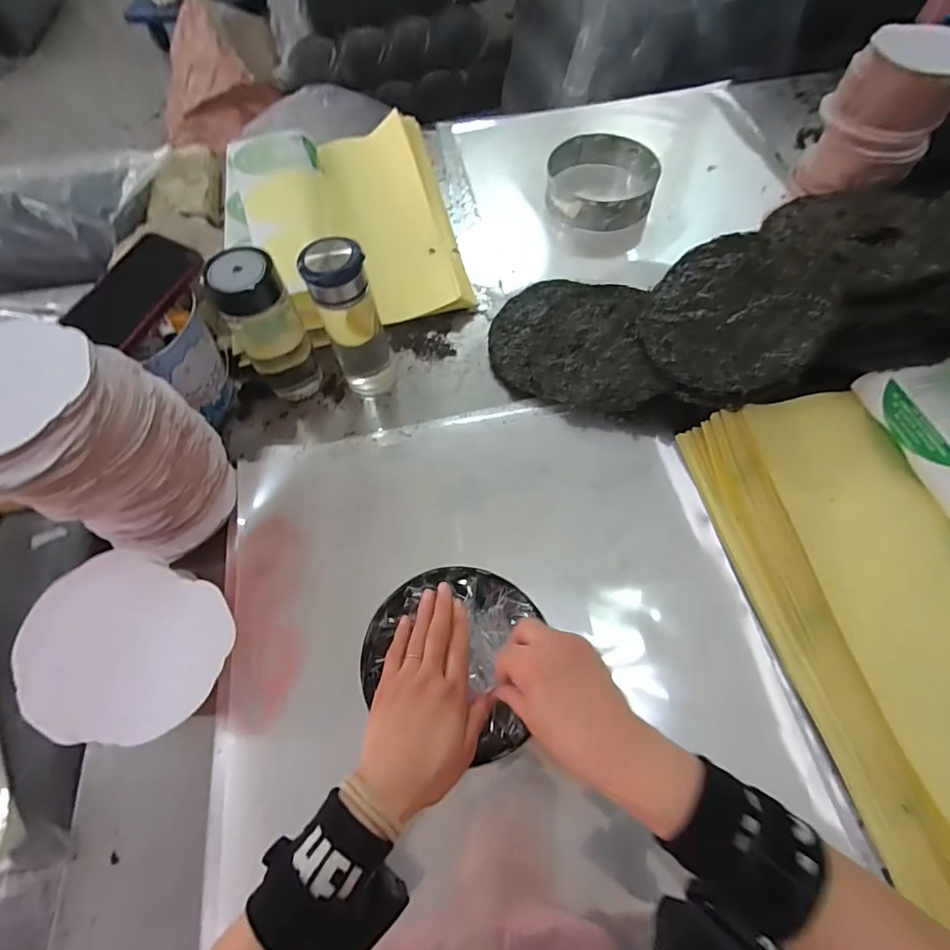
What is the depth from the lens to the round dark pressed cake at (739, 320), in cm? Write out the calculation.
Edge pixels: (638, 320), (838, 320)
Actual size across the view: about 23.6 cm
Size in the image = 838 - 638 = 200 px
Focal length: about 490 px
Distance = focal length * actual size / size in the image = 490 * 23.6 / 200 = 57.8 cm
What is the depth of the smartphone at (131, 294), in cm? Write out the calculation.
Edge pixels: (184, 245), (90, 340)
Actual size across the view: about 15.2 cm
Size in the image = sqrt((184 - 90)^2 + (340 - 245)^2) = 134 px
Distance = focal length * actual size / size in the image = 490 * 15.2 / 134 = 55.6 cm
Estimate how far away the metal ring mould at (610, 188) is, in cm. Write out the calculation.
Edge pixels: (546, 176), (660, 176)
Actual size across the view: about 18.2 cm
Size in the image = 660 - 546 = 114 px
Distance = focal length * actual size / size in the image = 490 * 18.2 / 114 = 78.2 cm
